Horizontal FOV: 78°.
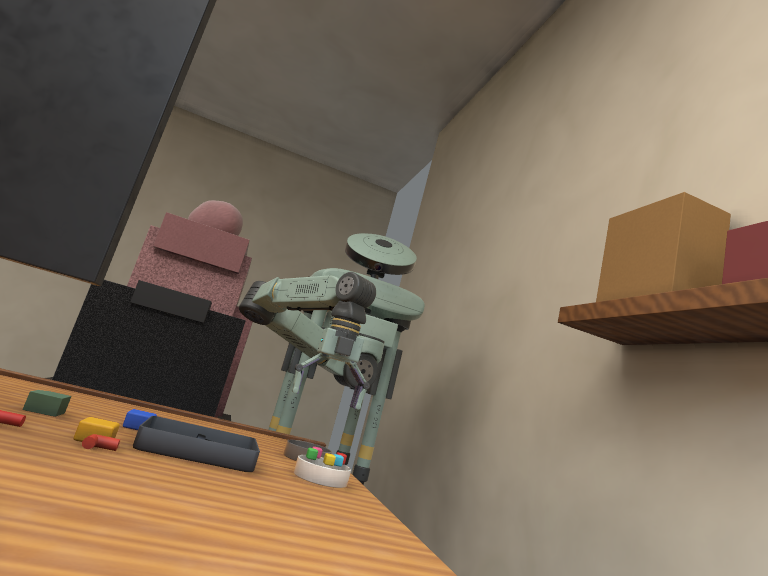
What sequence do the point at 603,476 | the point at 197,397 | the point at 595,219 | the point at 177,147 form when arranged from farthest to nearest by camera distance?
the point at 177,147 > the point at 197,397 > the point at 595,219 > the point at 603,476

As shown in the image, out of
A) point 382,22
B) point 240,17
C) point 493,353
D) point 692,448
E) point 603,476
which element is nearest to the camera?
point 692,448

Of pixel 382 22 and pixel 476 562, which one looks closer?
pixel 476 562

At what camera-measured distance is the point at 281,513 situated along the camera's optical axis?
0.568 meters

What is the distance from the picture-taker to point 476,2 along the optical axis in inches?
88.05

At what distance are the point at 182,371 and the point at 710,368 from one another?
1.482 metres

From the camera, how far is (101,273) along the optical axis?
511mm

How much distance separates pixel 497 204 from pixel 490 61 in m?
0.985

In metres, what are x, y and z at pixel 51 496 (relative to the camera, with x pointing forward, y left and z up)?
(0.435, 0.306, -0.192)

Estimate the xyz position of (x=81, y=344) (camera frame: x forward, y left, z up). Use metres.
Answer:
(1.503, 0.964, -0.180)

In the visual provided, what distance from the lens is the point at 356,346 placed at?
1003 mm

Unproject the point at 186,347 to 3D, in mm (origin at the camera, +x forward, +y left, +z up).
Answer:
(1598, 669, -202)

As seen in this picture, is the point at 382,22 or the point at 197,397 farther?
the point at 382,22

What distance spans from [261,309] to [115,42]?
769mm

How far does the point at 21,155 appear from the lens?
0.493 metres

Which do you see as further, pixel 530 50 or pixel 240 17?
pixel 240 17

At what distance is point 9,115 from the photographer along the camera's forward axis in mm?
494

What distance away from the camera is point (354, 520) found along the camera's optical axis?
2.037 feet

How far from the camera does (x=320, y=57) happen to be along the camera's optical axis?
2.907 m

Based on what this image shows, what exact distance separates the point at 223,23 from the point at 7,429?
288.1 cm

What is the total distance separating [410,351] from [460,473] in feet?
3.014

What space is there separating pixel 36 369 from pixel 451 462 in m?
3.235

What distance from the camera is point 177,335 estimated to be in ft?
5.229
